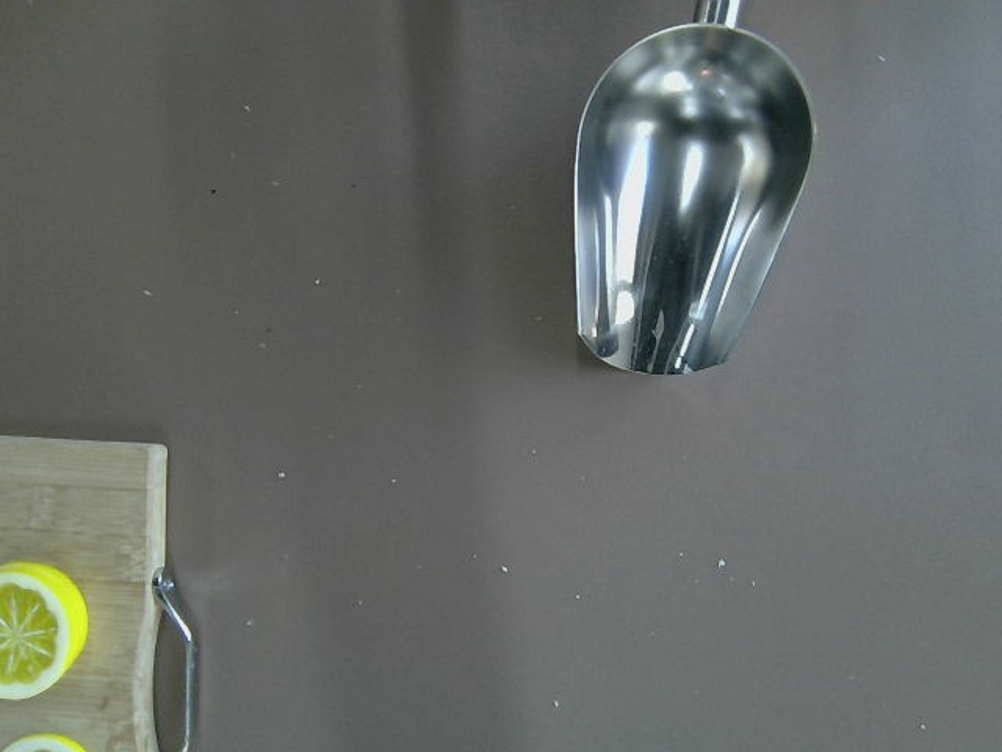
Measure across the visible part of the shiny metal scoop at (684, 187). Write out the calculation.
True size ≈ 9.5 cm
Edge pixels: (575, 187), (802, 187)
Apparent size = 802 - 575 = 227 px
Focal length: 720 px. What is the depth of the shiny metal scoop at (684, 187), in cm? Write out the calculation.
Distance from the camera = focal length × true size / apparent size = 720 × 9.5 / 227 = 30.1 cm
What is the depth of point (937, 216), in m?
0.335
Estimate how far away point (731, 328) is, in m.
0.318
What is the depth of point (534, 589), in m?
0.348
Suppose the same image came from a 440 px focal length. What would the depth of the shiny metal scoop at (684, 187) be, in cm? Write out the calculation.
Distance from the camera = focal length × true size / apparent size = 440 × 9.5 / 227 = 18.4 cm
